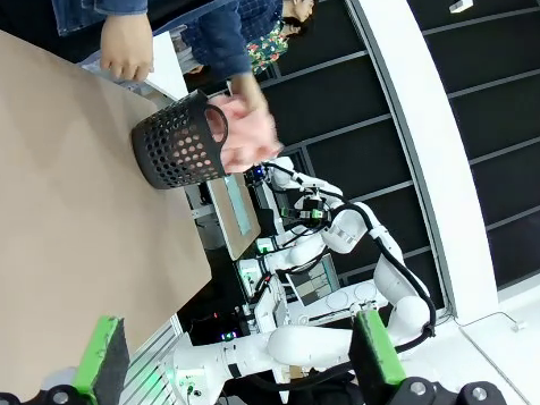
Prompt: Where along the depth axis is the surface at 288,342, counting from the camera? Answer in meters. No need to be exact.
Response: Somewhere near 0.99 meters.

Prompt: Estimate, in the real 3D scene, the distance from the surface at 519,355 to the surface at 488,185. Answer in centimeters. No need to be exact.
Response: Somewhere around 187 centimeters.

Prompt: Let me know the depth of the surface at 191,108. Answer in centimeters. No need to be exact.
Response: Around 92 centimeters.

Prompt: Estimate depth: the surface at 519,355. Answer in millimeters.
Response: Somewhere near 3163 millimeters.

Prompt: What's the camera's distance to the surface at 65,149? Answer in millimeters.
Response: Maybe 654 millimeters.

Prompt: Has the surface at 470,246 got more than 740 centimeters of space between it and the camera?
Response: no

